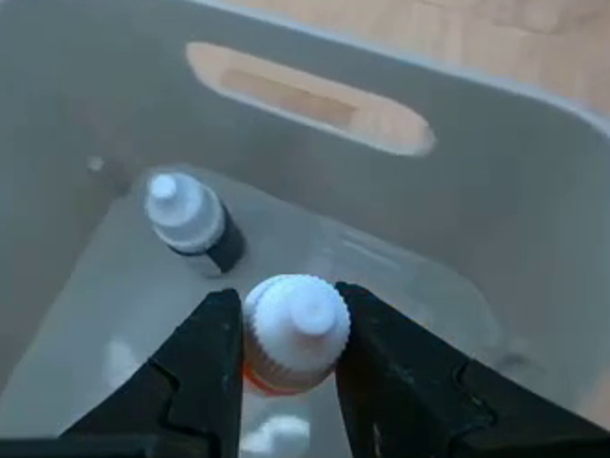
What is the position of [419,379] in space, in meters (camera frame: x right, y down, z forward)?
(0.013, 0.018, 0.074)

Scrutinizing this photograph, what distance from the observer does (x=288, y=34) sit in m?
0.11

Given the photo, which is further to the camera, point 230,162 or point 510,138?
point 230,162

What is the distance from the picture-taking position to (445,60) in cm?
19.6

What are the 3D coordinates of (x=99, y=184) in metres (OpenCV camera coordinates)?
(-0.064, -0.014, 0.181)

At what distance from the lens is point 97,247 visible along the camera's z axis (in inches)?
7.32

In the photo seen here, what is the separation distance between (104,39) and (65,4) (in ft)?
0.04

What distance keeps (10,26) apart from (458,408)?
4.66 inches

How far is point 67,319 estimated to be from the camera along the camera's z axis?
17.9cm

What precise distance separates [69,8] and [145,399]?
0.10 metres

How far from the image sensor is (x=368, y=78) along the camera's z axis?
11.0 cm

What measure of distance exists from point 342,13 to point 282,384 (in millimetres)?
154

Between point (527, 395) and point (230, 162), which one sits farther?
point (230, 162)

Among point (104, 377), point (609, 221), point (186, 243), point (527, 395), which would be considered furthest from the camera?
point (104, 377)

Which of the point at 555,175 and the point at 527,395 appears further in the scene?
the point at 555,175

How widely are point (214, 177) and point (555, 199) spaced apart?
4.11 inches

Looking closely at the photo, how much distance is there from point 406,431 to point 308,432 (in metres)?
0.09

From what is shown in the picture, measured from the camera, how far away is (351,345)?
0.09m

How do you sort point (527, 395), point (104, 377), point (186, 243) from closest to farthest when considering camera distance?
point (527, 395) → point (186, 243) → point (104, 377)

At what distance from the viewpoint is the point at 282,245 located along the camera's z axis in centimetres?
17.9

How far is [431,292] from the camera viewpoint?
0.17m

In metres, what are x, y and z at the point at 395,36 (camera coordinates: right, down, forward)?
(0.029, -0.064, 0.201)

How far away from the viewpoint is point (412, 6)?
20.5 centimetres
